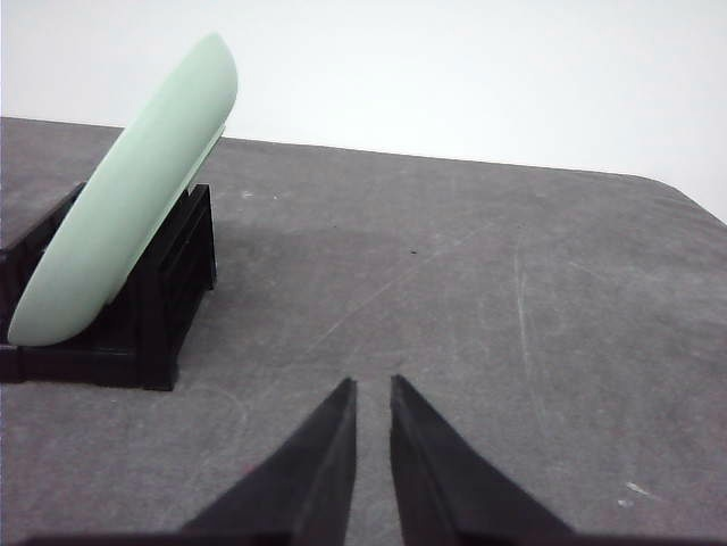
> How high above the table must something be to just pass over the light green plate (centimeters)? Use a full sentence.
The top of the light green plate is 17.2 centimeters above the table.
